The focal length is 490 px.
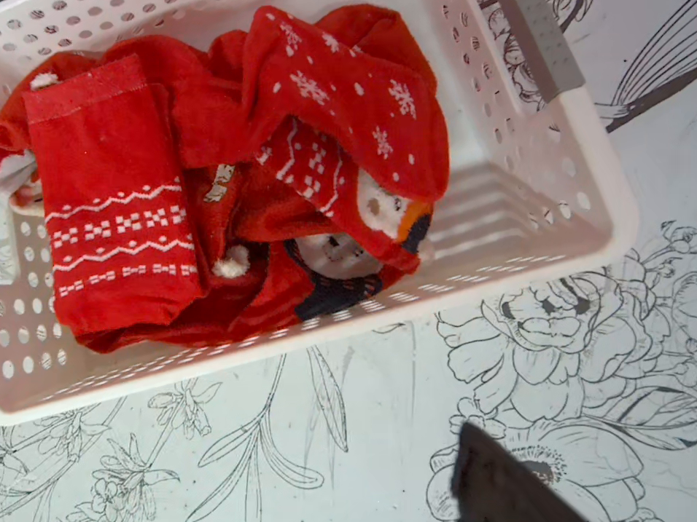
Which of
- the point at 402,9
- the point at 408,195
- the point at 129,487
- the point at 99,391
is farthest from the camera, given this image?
the point at 402,9

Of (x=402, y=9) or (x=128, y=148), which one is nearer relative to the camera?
(x=128, y=148)

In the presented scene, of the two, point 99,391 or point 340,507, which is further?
point 340,507

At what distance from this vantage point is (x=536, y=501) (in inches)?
3.58

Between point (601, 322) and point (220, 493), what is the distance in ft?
0.729

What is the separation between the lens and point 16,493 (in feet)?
0.937

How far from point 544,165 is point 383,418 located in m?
0.148

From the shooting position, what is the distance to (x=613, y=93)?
0.315 m

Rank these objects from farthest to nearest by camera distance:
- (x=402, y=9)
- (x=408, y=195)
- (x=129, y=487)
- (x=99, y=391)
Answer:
(x=402, y=9), (x=129, y=487), (x=408, y=195), (x=99, y=391)

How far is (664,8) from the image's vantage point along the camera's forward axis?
319 millimetres

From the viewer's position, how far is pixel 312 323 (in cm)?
24.6

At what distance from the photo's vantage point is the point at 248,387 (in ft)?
0.974

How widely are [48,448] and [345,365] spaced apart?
19.0 centimetres

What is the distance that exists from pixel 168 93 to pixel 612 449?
0.906 ft

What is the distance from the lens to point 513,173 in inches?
11.33

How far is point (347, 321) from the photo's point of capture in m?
0.223

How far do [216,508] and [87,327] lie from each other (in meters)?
0.126

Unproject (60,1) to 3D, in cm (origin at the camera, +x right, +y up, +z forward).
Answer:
(-15.9, 13.6, 23.2)

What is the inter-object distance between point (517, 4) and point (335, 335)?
0.510ft

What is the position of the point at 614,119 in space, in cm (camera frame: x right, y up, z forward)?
(14.1, 7.6, 31.4)

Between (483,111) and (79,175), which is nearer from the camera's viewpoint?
(79,175)

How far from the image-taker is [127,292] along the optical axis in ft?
0.747

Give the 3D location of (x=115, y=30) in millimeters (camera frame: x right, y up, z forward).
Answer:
(-146, 137, 273)
